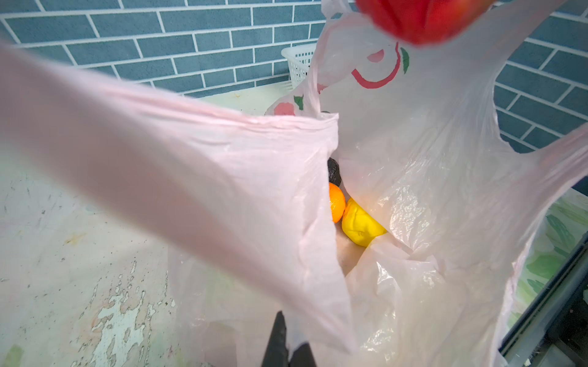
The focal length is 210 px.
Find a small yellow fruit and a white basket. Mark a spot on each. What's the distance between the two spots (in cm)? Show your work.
Small yellow fruit: pixel (360, 226), depth ≈ 26.7 cm
White basket: pixel (299, 54), depth ≈ 54.8 cm
Gap in the image plane ≈ 39.7 cm
Depth gap = 54.8 − 26.7 = 28.1 cm
Distance = √(gap in the image plane² + depth gap²) = √(39.7² + 28.1²) = 48.6 cm
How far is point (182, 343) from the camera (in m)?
0.223
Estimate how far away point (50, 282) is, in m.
0.255
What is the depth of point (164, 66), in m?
0.518
